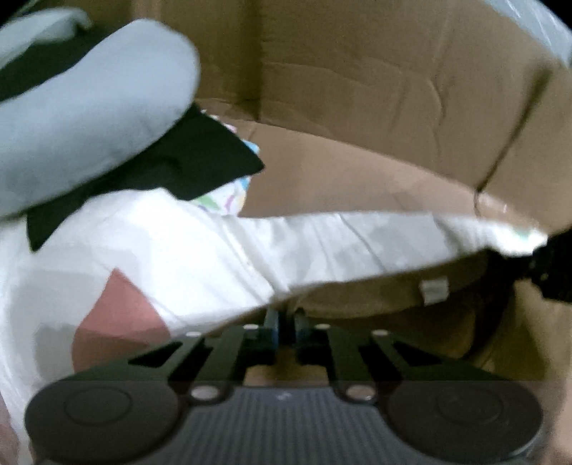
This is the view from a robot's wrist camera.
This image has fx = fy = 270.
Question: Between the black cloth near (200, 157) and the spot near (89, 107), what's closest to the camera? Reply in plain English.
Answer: Of the black cloth near (200, 157) and the spot near (89, 107), the camera is closer to the spot near (89, 107).

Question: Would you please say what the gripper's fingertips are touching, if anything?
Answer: The brown fabric

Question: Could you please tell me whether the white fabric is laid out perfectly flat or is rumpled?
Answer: The white fabric is rumpled, with soft folds in it.

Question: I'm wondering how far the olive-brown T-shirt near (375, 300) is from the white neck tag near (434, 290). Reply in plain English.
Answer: Measured point to point, the white neck tag near (434, 290) and the olive-brown T-shirt near (375, 300) are 2.1 in apart.

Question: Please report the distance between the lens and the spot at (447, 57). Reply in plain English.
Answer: From the lens, the spot at (447, 57) is about 6.6 in away.

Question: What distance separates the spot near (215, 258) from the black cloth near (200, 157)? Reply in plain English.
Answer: The straight-line distance between the spot near (215, 258) and the black cloth near (200, 157) is 3.7 in.

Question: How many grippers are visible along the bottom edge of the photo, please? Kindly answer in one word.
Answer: One

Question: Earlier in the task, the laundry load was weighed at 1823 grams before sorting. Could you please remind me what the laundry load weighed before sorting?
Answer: 1823 grams

